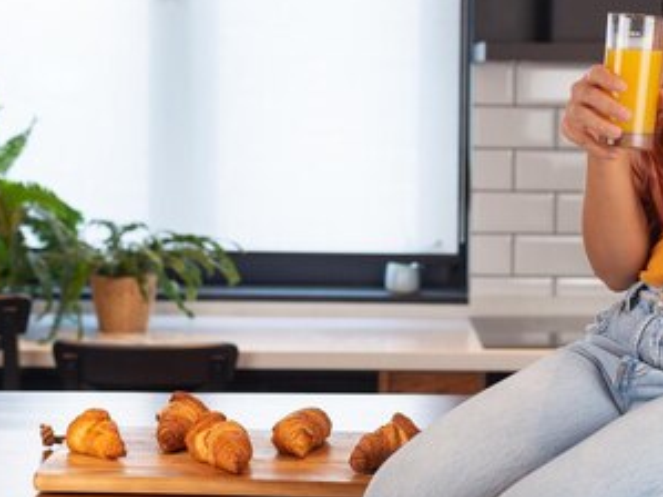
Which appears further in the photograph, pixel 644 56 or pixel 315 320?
pixel 315 320

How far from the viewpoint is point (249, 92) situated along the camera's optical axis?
515cm

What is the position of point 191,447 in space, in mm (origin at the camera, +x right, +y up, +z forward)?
(-181, -257, 2473)

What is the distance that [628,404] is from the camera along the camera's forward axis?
7.56 feet

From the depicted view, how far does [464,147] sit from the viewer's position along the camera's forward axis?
5137mm

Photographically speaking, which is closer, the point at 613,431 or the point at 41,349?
the point at 613,431

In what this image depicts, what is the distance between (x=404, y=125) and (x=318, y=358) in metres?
0.98

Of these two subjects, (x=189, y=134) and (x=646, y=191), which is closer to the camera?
(x=646, y=191)

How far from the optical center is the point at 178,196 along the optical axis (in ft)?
17.0

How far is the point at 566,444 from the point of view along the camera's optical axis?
2.26 meters

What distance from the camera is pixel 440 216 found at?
5167 millimetres

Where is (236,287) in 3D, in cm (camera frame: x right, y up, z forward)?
(-26, -11, 518)

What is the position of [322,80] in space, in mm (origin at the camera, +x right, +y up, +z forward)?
(-24, 456, 5140)

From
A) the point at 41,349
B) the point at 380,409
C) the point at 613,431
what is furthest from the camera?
the point at 41,349

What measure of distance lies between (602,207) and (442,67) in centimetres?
271

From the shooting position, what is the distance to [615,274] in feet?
8.22

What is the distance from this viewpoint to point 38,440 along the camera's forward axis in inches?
106

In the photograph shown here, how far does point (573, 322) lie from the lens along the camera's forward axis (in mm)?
4796

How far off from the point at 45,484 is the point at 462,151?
9.52ft

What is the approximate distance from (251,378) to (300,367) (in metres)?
0.26

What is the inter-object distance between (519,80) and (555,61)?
224 mm

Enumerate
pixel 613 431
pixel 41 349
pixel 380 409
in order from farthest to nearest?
pixel 41 349 > pixel 380 409 > pixel 613 431

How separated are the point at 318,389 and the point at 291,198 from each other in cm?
67
